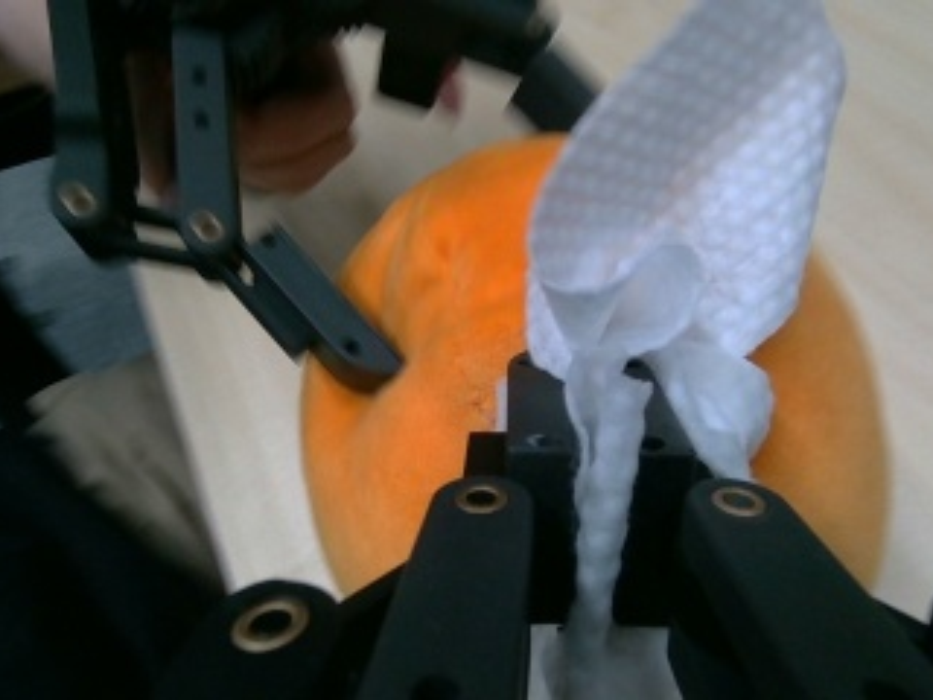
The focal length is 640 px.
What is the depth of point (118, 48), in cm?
14.0
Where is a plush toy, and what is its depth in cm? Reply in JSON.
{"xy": [435, 275], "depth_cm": 11.9}
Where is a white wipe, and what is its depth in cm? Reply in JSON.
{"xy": [680, 196], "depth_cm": 9.2}
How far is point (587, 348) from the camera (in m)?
0.091
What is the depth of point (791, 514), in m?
0.067
